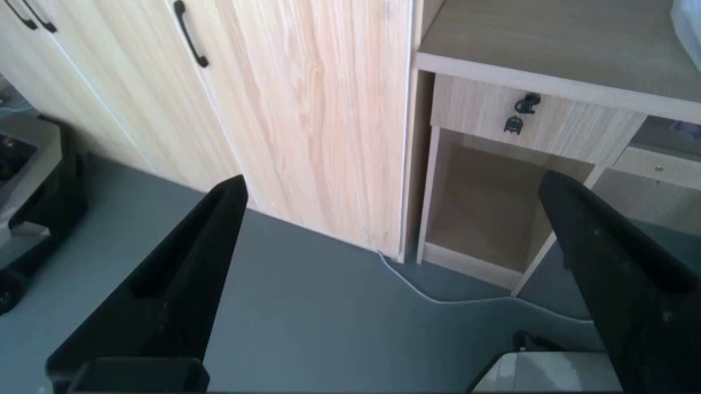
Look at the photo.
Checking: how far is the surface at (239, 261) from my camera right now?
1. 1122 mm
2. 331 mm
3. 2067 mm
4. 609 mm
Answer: 1
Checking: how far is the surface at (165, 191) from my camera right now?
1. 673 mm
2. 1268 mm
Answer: 2
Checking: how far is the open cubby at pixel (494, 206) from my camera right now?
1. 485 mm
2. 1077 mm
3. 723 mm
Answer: 2
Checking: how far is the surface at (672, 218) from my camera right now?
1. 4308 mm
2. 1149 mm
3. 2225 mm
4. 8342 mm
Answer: 2
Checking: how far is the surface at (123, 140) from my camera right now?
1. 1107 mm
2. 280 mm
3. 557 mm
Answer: 1
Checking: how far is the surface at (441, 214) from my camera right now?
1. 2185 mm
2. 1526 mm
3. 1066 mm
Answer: 3
